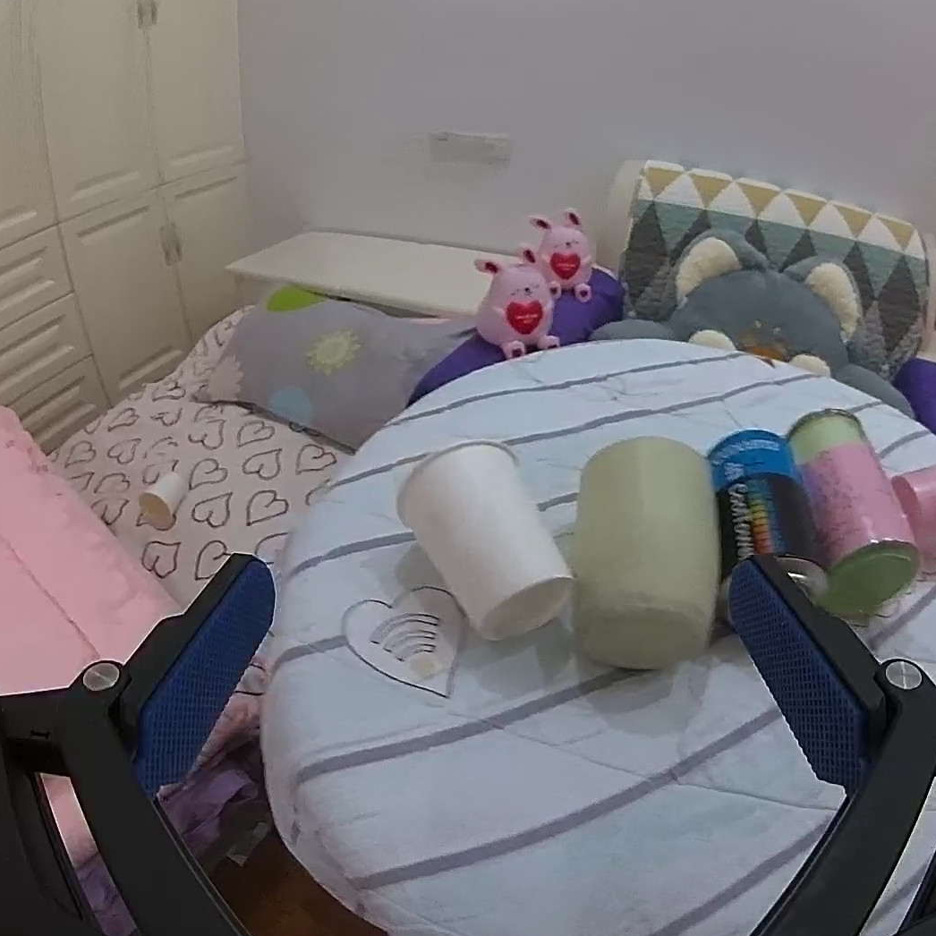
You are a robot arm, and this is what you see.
Prompt: At which pixel can you see a pale green cup, and how far away, in centimetres? Don't guess: give "unknown" if it isn't shown.
Response: column 645, row 554, 23.7 cm

Prompt: What's your best estimate of how long the white paper cup near column 482, row 538 is, in centimetres? Leave out the unit. Don't guess: give "unknown" if it isn't shown.
Response: 10.1

Prompt: At which pixel can you see the round striped cushion, and how far away, in centimetres? Don't guess: give "unknown" if it isn't shown.
Response: column 510, row 777, 19.8 cm

Prompt: Find the heart-print sheet and give the pixel. Don't guess: give "unknown" if it isn't shown.
Response: column 216, row 474

